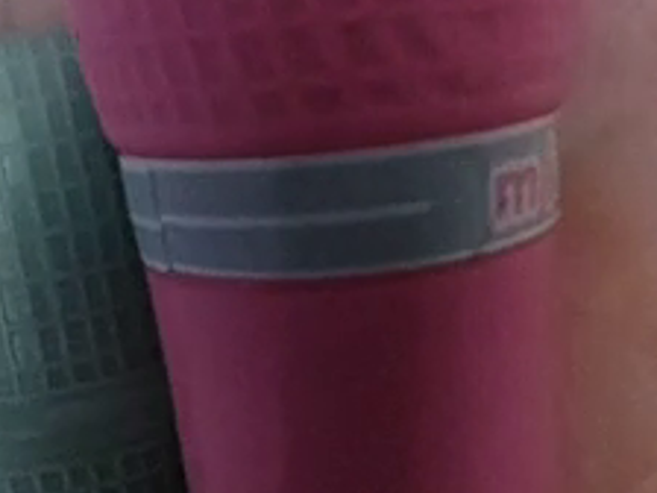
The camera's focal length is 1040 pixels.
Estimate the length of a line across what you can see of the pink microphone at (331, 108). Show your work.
Actual size ≈ 3.6 cm
Opposite edges: (98, 108), (555, 108)
Size in pixels = 555 - 98 = 457 px
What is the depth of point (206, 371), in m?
0.079
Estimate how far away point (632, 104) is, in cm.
9.6
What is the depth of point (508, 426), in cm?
8.0
